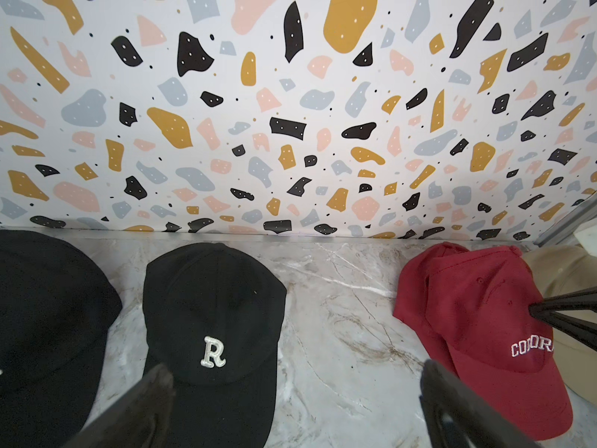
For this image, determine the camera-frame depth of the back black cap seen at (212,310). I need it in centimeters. Close to 28 cm.
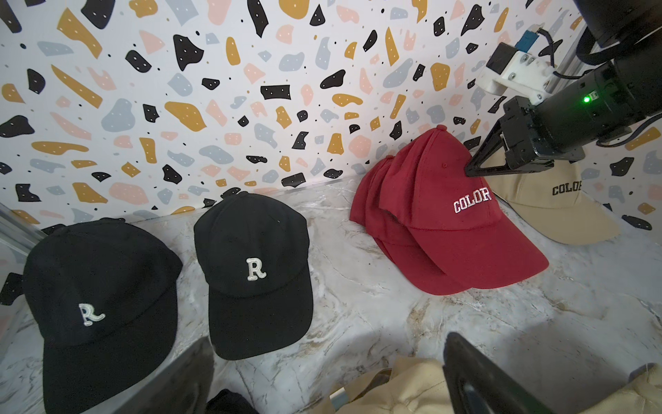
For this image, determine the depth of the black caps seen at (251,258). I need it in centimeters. Close to 34 cm.
